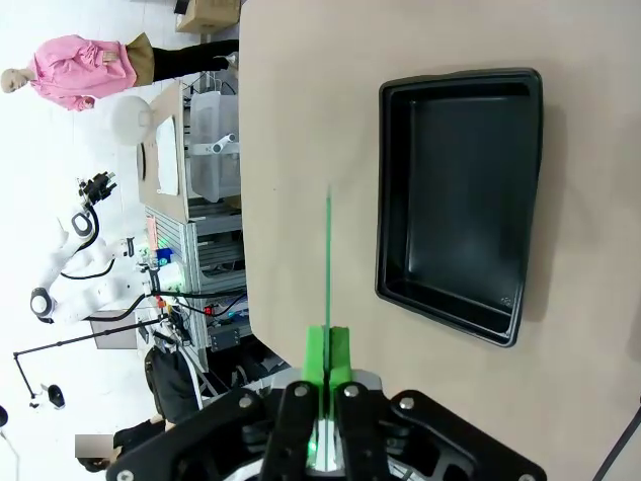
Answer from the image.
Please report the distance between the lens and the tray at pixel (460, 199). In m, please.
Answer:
0.275 m
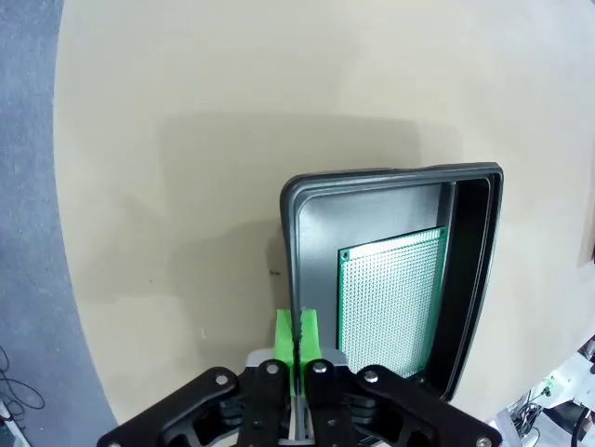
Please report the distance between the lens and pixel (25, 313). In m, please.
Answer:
0.866 m
